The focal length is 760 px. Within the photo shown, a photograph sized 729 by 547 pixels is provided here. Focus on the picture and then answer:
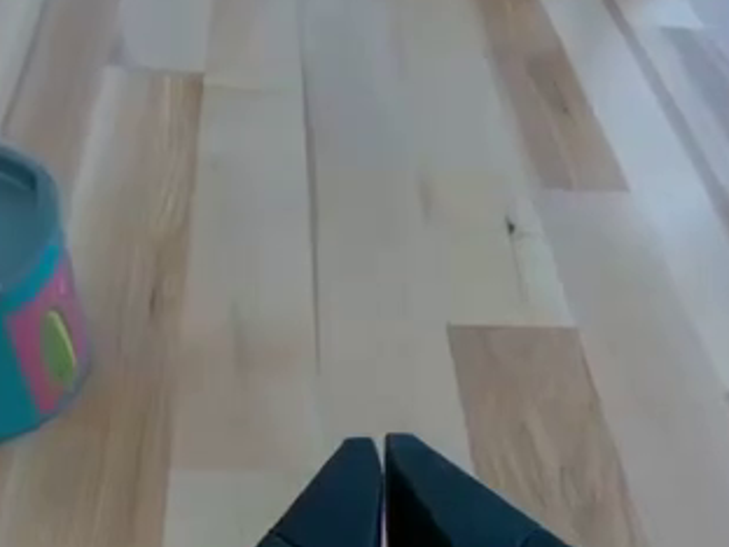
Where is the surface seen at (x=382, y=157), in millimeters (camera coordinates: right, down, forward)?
(6, -46, 312)

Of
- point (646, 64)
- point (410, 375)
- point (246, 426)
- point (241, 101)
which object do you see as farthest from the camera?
point (646, 64)

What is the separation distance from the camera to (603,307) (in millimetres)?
270

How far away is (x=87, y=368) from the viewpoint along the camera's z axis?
219 mm

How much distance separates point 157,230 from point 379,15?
18.8cm

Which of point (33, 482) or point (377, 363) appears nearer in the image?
point (33, 482)

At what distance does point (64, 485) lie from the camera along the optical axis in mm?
193

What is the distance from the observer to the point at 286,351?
0.236m

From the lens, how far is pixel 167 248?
0.854 ft

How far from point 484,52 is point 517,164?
0.085 metres

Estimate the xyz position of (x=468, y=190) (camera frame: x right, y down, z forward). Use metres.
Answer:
(0.040, -0.032, 0.306)

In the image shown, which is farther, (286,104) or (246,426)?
(286,104)

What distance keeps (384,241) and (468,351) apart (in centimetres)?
5.5

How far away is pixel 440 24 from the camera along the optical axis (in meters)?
0.395

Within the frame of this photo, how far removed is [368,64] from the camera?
0.360 meters

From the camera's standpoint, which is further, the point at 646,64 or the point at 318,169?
the point at 646,64

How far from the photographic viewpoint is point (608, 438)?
229 millimetres

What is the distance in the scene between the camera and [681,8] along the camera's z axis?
0.445m

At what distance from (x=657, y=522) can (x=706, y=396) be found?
2.20 inches

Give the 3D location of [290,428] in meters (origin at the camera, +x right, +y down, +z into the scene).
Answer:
(-0.022, 0.045, 0.216)

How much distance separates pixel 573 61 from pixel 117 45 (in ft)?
0.713

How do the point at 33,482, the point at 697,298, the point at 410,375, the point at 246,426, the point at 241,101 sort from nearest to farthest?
1. the point at 33,482
2. the point at 246,426
3. the point at 410,375
4. the point at 697,298
5. the point at 241,101

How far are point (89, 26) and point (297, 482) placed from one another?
0.824 ft
